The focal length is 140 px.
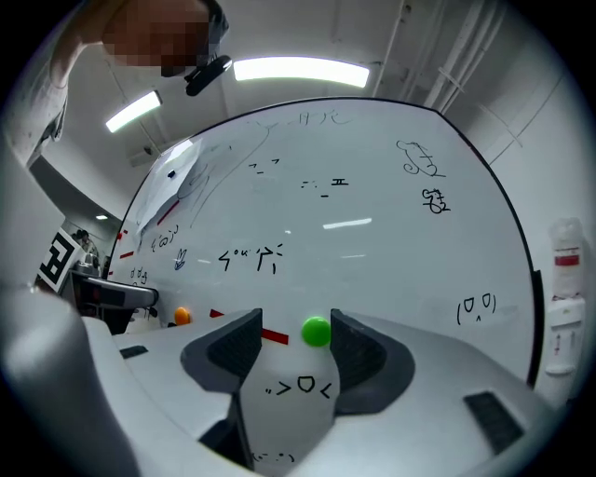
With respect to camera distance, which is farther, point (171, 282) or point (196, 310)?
point (171, 282)

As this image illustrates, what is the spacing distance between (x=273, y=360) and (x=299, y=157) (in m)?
0.294

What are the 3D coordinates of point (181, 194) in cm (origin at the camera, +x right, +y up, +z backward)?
(-27.3, 10.6, -26.5)

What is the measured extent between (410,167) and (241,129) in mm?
431

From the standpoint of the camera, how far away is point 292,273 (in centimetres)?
15.5

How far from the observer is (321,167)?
0.210 meters

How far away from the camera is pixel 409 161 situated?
7.39 inches

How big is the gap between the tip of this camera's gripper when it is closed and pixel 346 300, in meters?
0.064

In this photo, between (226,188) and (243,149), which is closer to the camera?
(226,188)

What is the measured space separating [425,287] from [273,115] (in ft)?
1.678

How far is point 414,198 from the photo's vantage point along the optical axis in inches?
6.33

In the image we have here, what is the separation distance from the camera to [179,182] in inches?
11.40

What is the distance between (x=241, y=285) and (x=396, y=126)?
44.3 centimetres

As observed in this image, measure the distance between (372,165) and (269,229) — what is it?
0.626 ft

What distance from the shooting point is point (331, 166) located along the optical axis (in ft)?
0.679

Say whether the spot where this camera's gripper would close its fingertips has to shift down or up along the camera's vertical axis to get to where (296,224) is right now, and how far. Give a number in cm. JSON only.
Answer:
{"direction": "up", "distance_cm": 7.1}

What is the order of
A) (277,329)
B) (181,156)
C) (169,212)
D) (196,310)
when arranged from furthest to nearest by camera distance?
(181,156), (169,212), (196,310), (277,329)

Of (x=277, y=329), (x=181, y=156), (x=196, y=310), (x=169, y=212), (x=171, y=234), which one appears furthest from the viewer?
(x=181, y=156)

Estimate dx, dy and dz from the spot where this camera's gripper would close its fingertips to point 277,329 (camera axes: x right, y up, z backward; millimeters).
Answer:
(-14, -43, -27)

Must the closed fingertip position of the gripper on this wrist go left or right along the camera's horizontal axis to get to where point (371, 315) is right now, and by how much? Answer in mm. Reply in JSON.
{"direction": "right", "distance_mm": 81}

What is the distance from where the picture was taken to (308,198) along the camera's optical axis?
0.190m

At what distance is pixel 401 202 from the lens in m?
0.163

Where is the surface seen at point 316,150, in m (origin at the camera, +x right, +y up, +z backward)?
(0.034, 0.161, -0.229)

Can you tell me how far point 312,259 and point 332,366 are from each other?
0.381ft

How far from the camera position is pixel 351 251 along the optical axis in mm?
152

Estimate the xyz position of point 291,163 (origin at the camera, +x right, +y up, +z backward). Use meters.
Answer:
(-0.011, 0.131, -0.225)

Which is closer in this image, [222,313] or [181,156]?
[222,313]
